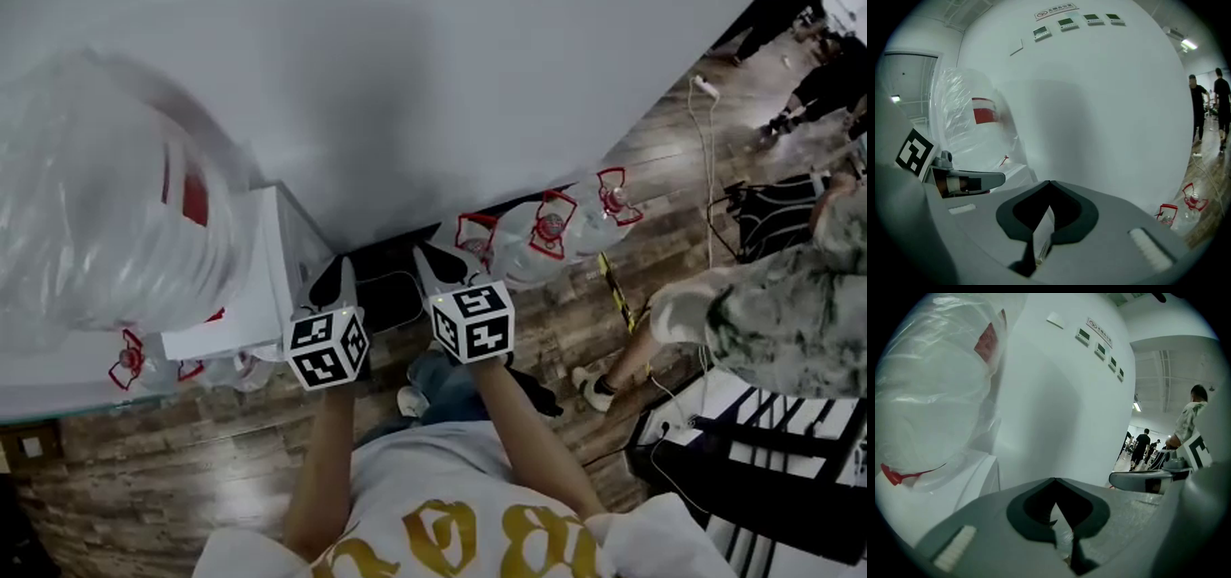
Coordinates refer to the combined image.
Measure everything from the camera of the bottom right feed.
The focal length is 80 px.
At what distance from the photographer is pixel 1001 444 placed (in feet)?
0.825

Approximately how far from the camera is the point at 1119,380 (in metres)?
0.433

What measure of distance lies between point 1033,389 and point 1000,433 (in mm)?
179

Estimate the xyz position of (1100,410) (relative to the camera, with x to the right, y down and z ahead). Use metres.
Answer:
(0.257, -0.140, 0.410)

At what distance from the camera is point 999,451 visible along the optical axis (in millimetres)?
254

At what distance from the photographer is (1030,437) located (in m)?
0.291

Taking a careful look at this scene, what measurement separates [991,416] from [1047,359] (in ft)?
0.874

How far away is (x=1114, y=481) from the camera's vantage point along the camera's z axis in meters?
0.127

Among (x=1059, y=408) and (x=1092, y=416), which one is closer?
(x=1059, y=408)

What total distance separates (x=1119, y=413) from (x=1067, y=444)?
1.590ft

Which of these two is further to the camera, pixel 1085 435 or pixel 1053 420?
pixel 1085 435

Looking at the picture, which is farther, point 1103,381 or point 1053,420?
point 1103,381

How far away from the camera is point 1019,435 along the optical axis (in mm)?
271

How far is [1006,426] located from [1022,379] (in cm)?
16.1

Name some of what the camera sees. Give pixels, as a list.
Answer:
- bottle [935, 387]

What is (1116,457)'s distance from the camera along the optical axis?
0.682 metres

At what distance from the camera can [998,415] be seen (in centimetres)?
22.7

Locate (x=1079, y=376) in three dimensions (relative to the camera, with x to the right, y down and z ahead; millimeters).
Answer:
(109, -254, 305)
